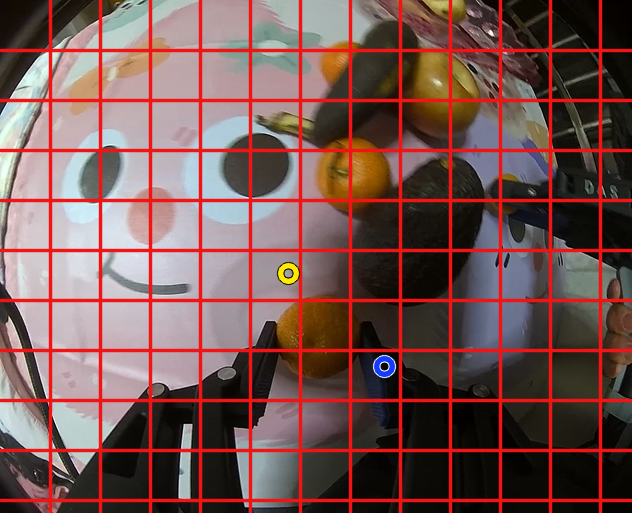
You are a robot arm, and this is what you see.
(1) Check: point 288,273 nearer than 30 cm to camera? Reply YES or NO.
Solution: YES.
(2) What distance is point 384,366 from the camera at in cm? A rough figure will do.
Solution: 8
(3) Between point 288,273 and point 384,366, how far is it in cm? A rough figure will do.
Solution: 8
